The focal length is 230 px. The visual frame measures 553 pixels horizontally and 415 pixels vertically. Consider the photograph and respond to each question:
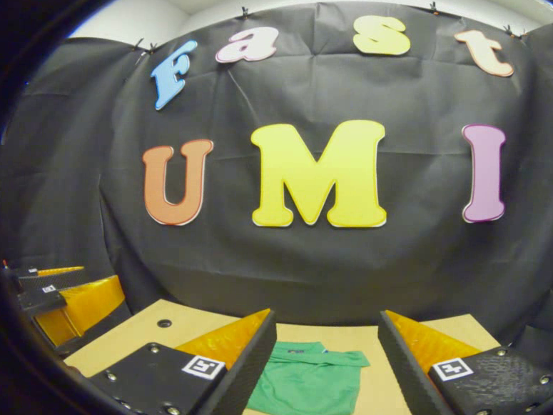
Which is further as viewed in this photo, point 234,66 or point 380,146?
point 234,66

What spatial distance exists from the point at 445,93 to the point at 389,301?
72.5cm

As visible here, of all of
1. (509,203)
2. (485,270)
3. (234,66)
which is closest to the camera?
(509,203)

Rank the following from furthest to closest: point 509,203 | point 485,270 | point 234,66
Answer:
point 234,66 > point 485,270 > point 509,203

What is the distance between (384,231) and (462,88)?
1.900 ft

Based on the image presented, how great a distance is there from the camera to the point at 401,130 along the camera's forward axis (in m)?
0.502

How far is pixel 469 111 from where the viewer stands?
426 millimetres

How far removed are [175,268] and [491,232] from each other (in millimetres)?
989

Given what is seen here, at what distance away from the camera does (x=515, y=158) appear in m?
0.362

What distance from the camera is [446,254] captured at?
1.510ft

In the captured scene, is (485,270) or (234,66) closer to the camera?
(485,270)

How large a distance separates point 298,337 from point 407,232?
0.441 m

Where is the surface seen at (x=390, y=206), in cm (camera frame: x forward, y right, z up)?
(50.9, 27.9, 0.5)

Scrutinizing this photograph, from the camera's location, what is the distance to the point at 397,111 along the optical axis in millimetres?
505

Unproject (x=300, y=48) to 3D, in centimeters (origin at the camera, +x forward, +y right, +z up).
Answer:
(59.1, 3.7, 61.2)

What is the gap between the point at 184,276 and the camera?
693 mm

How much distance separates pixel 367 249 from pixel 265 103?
0.549 metres

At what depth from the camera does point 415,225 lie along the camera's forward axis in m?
0.486

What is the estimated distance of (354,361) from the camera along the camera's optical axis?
1.318 ft

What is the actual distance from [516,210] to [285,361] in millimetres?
795

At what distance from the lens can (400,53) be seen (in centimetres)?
49.5

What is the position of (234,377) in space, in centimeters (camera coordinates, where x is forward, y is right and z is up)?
(6.5, -2.2, -7.5)

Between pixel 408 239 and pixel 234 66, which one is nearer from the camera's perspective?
pixel 408 239
